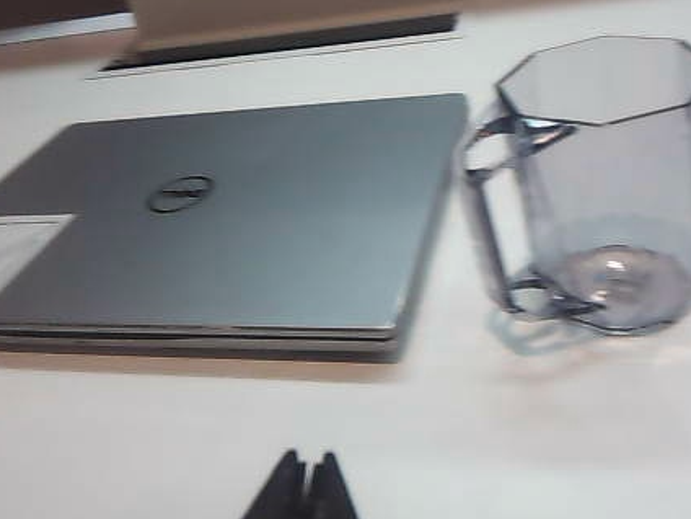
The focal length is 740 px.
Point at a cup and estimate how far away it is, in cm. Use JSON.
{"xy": [610, 181], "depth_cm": 27.2}
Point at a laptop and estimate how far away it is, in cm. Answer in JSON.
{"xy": [201, 212], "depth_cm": 42.5}
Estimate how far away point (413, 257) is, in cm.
35.0
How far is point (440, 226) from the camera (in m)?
0.401
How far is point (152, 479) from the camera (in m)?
0.294
